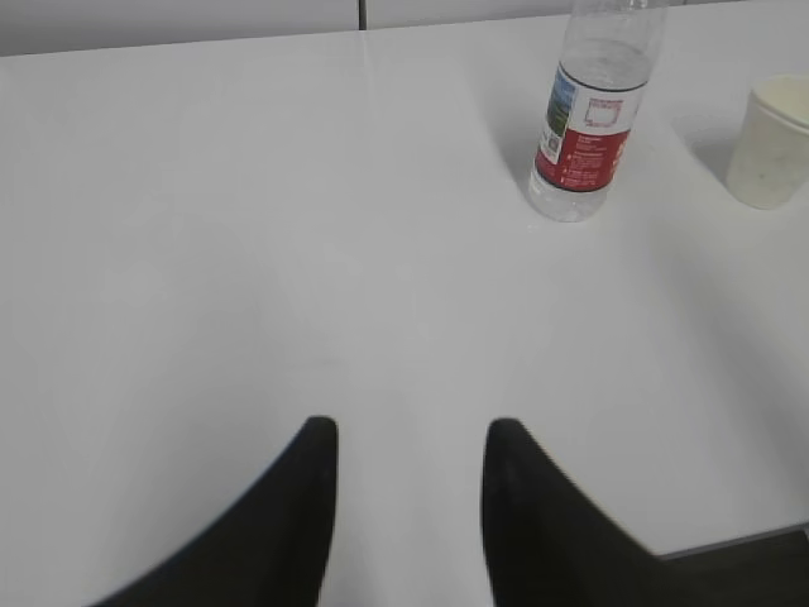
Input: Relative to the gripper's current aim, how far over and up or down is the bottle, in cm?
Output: 11.7 centimeters to the right, 2.4 centimeters up.
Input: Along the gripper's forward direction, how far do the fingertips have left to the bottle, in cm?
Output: 32.7 centimeters.
